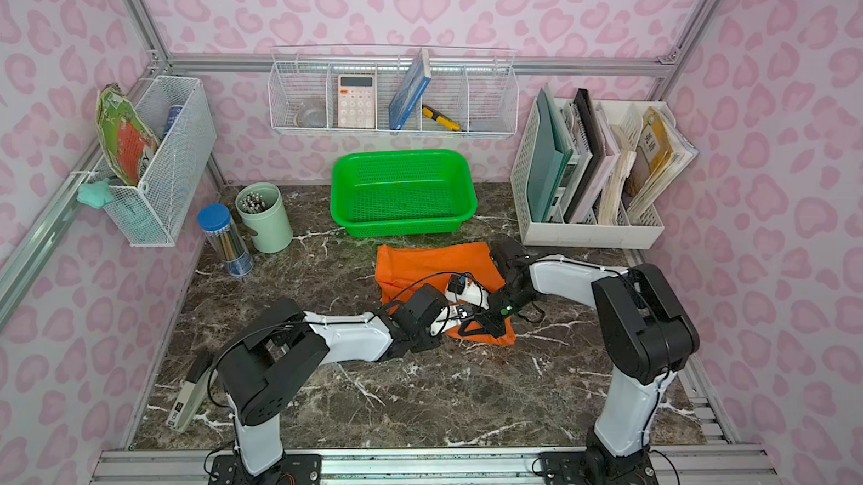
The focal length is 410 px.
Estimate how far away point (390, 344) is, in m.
0.653
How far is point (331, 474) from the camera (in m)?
0.760
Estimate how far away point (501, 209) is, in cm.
116.4
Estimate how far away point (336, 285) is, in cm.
101.4
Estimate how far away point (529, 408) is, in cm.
82.8
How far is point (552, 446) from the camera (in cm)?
78.5
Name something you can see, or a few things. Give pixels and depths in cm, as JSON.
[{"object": "mint green pen cup", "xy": [261, 203], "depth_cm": 95.4}, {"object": "white file organizer", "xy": [563, 171], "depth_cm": 88.3}, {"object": "green plastic basket", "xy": [382, 193], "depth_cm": 120.8}, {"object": "teal folder", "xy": [551, 160], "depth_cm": 88.2}]
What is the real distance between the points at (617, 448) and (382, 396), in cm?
42.6
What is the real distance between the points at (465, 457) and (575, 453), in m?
0.204
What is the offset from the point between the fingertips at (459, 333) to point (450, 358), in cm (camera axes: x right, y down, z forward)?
-2.1, 5.1, -1.4
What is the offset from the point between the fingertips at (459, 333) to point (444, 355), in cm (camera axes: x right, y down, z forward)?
-3.4, 4.6, -0.9
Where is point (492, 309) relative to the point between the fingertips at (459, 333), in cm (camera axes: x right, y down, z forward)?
5.5, -6.9, -7.3
